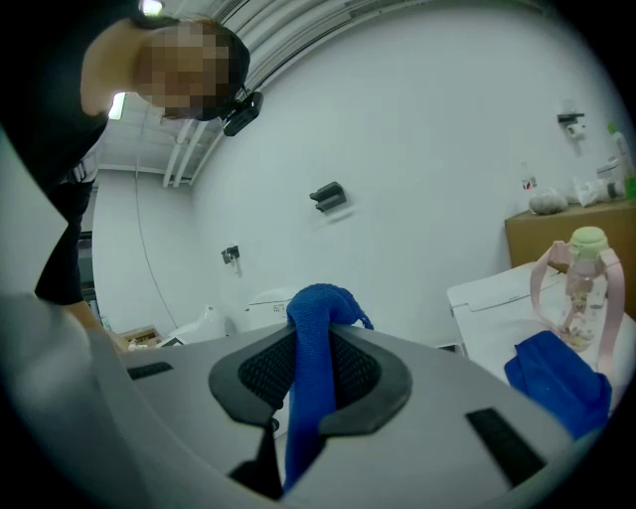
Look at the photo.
less depth (the point at 411,305 vs the point at 251,255):
point at 411,305
depth reading for the point at 205,276 (m):
1.926
the point at 330,109 camera range (m):
0.778
which farther the point at 408,251 or the point at 289,246:
point at 289,246
the point at 205,276 ↔ the point at 408,251 distance (m):
2.486
spatial distance the point at 289,246 to the point at 322,276 (m):
0.316
the point at 411,305 ↔ the point at 330,109 distance (m):
1.279
